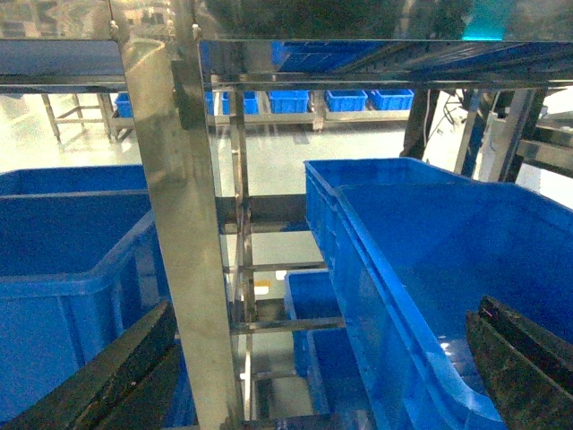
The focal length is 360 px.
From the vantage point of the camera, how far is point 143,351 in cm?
8.4

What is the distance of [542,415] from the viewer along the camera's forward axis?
0.239ft

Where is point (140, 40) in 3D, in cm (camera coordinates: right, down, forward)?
(-7.3, -8.7, 17.0)

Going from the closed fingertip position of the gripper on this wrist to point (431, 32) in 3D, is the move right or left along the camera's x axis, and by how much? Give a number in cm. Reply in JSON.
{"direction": "right", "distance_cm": 6.0}

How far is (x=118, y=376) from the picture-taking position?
7.6cm

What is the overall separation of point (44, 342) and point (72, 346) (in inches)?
1.08

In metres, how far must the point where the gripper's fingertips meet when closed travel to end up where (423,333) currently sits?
0.199

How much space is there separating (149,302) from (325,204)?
34.2cm

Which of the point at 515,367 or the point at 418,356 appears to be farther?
the point at 418,356

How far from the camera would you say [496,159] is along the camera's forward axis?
1022 mm

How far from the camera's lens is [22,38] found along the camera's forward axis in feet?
0.543

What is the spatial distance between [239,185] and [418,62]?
68.0 centimetres

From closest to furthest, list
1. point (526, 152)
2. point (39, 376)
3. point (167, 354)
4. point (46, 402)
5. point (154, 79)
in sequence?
point (46, 402)
point (167, 354)
point (154, 79)
point (39, 376)
point (526, 152)

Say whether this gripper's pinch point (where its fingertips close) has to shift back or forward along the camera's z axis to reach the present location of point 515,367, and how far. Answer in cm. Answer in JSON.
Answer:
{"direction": "back", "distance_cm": 2.0}

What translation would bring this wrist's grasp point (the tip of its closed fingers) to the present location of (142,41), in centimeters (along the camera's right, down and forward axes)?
(-8.1, -10.9, 6.9)

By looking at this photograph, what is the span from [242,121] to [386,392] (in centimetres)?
75.7

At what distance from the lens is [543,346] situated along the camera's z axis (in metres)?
0.079

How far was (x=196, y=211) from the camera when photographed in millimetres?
217

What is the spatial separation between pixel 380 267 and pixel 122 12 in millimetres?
293

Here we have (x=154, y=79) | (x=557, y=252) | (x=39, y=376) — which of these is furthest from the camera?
(x=557, y=252)

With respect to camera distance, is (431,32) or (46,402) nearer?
(46,402)

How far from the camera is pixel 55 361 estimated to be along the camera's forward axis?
36.5 cm

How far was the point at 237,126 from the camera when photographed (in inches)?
36.66

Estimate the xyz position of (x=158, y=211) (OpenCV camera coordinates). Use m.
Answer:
(-0.081, -0.008, 0.216)

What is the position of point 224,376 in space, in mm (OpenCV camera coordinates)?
(-58, 124, 294)

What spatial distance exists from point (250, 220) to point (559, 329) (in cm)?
76.4

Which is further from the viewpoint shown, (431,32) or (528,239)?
(528,239)
